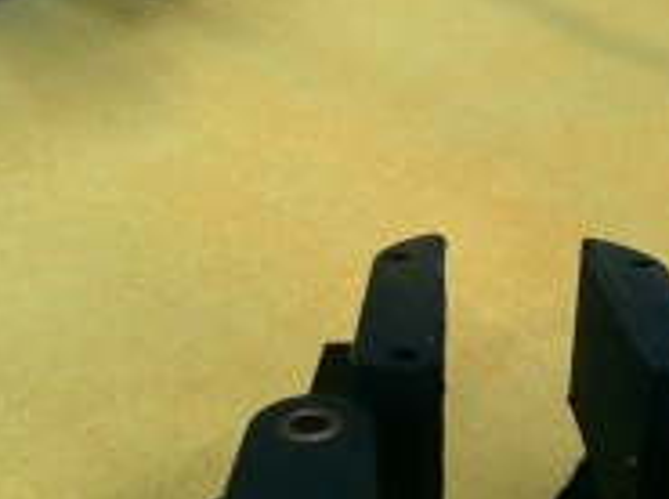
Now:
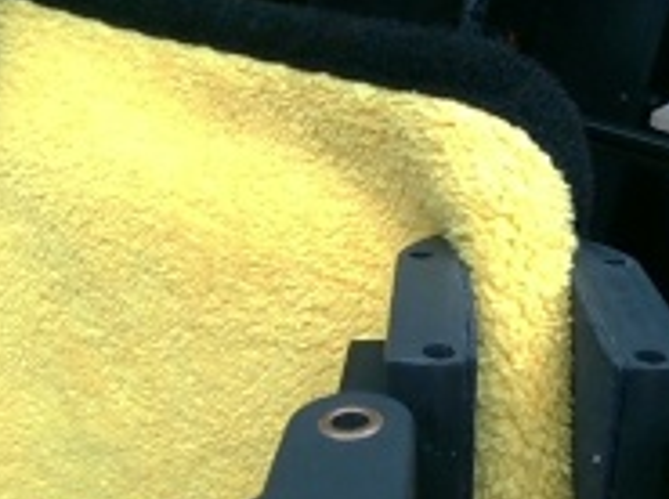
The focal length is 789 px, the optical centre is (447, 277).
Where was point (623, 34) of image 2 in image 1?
out of view
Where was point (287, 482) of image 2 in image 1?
on the gripper
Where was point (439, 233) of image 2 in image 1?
moved
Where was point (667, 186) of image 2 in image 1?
out of view
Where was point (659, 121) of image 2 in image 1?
out of view
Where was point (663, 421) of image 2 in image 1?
on the gripper
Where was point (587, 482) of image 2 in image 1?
on the gripper
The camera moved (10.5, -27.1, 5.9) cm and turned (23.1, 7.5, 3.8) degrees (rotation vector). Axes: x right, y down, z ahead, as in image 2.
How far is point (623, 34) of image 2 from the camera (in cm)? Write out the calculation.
In image 1: out of view, so can't triangulate
Depth by eye ≈ 144.9 cm
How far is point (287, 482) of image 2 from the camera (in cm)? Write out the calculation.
In image 1: it moves with the camera, so can't triangulate
Depth by eye ≈ 6.0 cm
